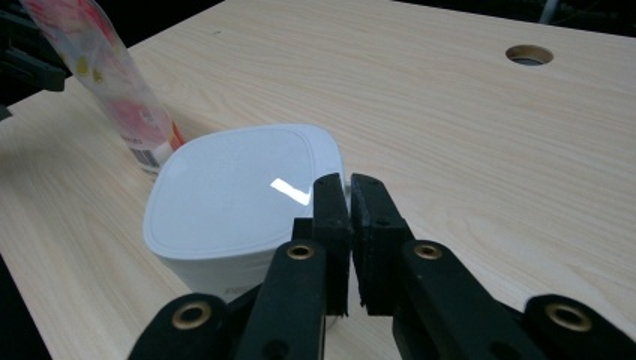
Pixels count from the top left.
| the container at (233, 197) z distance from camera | 141 millimeters. |
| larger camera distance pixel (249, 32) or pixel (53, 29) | Pixel (249, 32). |
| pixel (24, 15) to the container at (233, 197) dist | 330 millimeters. |
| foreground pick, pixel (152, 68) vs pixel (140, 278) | Pixel (140, 278). |
